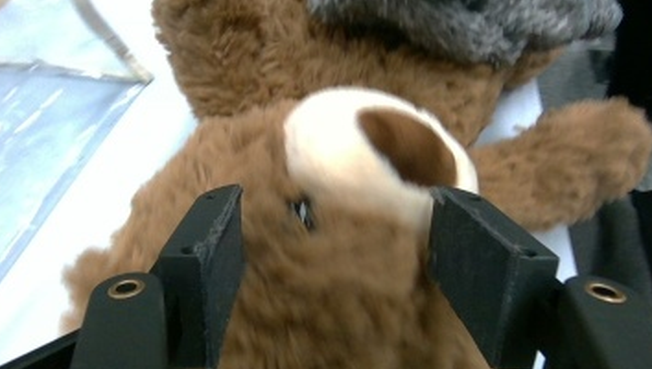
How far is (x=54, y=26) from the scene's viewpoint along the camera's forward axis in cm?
35.7

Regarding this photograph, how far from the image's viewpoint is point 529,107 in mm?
279

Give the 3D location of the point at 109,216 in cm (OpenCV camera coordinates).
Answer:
(-13.2, 2.0, 23.4)

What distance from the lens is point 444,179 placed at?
0.416 feet

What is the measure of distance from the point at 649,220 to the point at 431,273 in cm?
31.1

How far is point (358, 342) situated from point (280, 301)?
0.02 meters

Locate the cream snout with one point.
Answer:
(345, 152)

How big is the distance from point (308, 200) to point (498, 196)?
107mm

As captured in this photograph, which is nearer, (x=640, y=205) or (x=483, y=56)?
(x=483, y=56)

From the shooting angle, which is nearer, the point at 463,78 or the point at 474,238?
the point at 474,238

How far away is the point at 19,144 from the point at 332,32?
242 mm

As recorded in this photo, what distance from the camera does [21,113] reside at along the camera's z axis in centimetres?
29.0

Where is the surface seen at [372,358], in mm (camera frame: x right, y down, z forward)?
(11, 41, 95)

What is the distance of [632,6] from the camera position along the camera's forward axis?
0.35 meters

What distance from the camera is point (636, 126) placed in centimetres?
16.7

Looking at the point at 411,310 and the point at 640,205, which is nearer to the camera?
the point at 411,310

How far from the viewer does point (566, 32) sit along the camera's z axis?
17.7cm

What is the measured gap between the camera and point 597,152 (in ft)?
0.56
